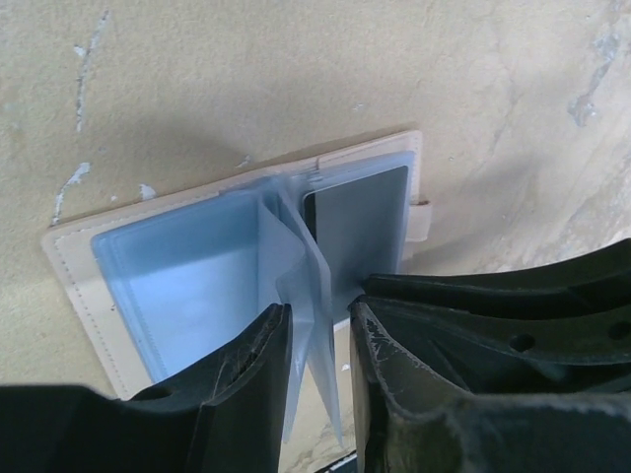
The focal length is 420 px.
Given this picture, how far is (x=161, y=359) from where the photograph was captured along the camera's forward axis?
7.28 inches

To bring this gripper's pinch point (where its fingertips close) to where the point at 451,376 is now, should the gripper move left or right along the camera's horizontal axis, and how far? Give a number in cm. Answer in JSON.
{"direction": "right", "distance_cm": 5.8}

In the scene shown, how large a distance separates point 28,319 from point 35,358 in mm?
18

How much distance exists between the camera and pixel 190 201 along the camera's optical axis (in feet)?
0.53

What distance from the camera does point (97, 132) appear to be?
137 millimetres

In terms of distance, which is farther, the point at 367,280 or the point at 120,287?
the point at 367,280

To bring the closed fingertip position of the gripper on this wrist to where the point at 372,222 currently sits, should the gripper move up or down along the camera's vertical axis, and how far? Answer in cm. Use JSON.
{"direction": "up", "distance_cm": 3.3}

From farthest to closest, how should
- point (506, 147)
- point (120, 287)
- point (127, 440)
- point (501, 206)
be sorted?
point (501, 206), point (506, 147), point (120, 287), point (127, 440)

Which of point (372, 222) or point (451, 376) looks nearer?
point (451, 376)

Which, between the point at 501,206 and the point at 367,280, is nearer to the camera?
the point at 367,280

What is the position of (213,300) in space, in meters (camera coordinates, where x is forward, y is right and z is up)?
(0.185, -0.043, -0.027)

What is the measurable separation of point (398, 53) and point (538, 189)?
16.5 centimetres

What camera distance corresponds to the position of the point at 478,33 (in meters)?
0.20

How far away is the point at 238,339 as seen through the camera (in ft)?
0.34

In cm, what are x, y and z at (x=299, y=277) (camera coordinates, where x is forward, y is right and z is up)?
(16.2, -0.6, -1.6)

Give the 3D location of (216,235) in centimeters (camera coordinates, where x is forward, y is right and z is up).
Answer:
(17.3, -3.9, 0.1)

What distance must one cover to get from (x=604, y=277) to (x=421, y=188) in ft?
0.32

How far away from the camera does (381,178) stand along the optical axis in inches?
7.91

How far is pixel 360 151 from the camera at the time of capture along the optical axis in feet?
0.63

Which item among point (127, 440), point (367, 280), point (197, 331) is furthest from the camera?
point (367, 280)

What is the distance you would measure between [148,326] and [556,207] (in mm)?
289

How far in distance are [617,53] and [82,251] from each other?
32.0cm

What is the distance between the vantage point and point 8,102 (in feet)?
0.40

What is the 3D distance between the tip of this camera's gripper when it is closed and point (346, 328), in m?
0.10

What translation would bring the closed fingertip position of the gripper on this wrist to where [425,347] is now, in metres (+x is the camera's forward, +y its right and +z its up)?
(0.038, 0.047, -0.023)

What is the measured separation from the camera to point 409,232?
0.23m

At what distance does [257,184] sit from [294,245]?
3.2cm
